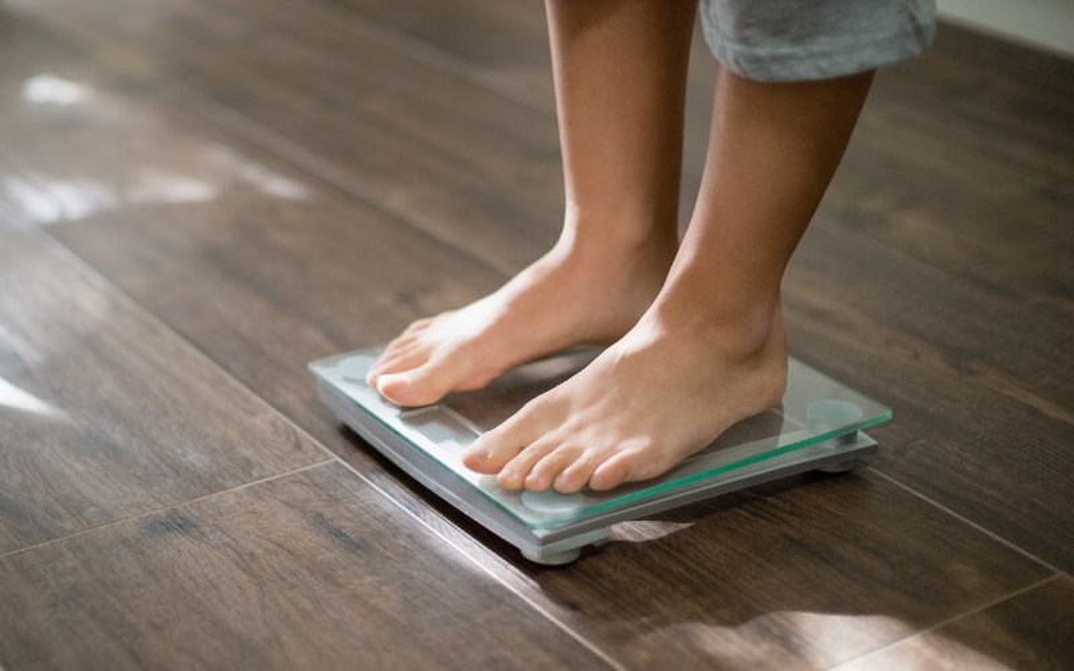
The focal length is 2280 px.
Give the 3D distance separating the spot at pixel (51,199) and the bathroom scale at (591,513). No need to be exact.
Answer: I'd say 0.9 m.
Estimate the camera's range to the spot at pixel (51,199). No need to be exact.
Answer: Looks like 2.2 m.
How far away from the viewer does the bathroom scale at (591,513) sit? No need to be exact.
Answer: 1.6 m from the camera.
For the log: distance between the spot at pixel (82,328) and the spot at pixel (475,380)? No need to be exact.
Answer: roughly 0.4 m
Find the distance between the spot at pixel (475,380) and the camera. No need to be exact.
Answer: 1.7 m.
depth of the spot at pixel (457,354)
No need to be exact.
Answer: About 1.7 m from the camera.
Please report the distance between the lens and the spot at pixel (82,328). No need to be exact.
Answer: 1.9 m from the camera.
